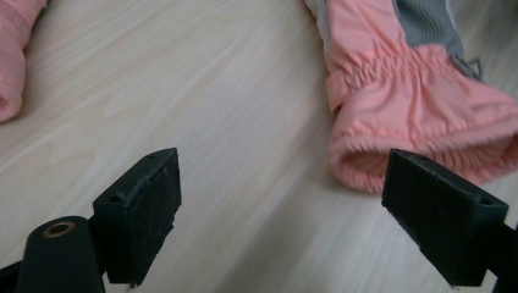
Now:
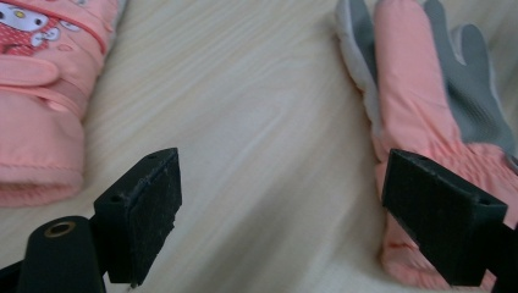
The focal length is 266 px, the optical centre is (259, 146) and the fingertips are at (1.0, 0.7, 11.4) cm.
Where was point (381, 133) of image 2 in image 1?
[329, 44]
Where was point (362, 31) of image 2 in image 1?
out of view
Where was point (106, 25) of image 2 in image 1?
out of view
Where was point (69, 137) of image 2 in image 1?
[5, 54]
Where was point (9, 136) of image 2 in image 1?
out of view
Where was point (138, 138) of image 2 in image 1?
[88, 67]
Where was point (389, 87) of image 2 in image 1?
out of view
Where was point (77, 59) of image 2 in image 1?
out of view
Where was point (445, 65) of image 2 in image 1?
out of view
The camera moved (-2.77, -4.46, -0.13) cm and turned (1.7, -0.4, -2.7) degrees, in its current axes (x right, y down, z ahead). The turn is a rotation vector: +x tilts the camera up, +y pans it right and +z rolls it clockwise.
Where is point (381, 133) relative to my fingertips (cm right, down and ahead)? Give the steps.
In image 1: (329, 44)
Lens distortion: small
Corrected for the turn = (329, 44) rotated by (-1.7, 0.4, 2.7) degrees = (335, 56)
Disparity in y = 56 - 133 = -77 px
Pixels from centre = 56 - 146 = -90 px
Depth = (focal length * move down - pixels from centre * move ahead) / disparity = (266 * (-4.46) - (-90) * (-0.13)) / (-77) = (-1186.36 - 11.7) / (-77) = -1198.06 / (-77) = 15.6 cm
Right of the camera = (x - centre x) * depth / focal length = (381 - 259) * 15.6 / 266 = 7.2 cm
Down from the camera = (y - centre y) * depth / focal length = (133 - 146) * 15.6 / 266 = -0.8 cm
Offset = (right, down, depth) - fingertips = (7.2, -0.8, 15.6) - (1.0, 0.7, 11.4) = (6.2, -1.5, 4.2) cm
Between the fingers? no
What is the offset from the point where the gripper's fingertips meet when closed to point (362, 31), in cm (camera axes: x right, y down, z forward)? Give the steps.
In image 1: out of view, so can't triangulate
Depth ~ 19.3 cm
Right of the camera ~ 7.5 cm
Down from the camera ~ -8.5 cm
Offset = (right, down, depth) - fingertips = (7.5, -8.5, 19.3) - (1.0, 0.7, 11.4) = (6.5, -9.2, 7.9) cm
Between the fingers? no
